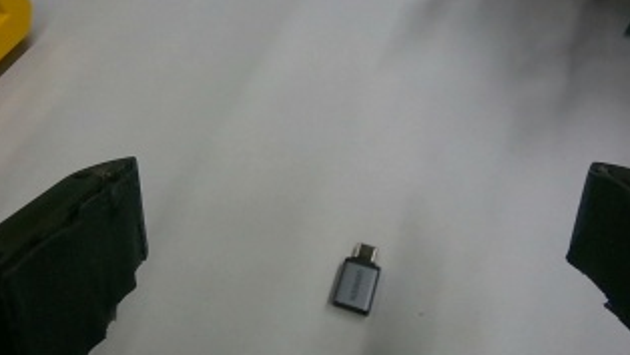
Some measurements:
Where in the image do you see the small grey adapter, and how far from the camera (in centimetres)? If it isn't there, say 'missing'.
column 356, row 281, 16.4 cm

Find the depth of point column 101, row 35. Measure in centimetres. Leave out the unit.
24.8

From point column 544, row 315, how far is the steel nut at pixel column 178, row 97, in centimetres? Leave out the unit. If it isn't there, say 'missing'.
missing

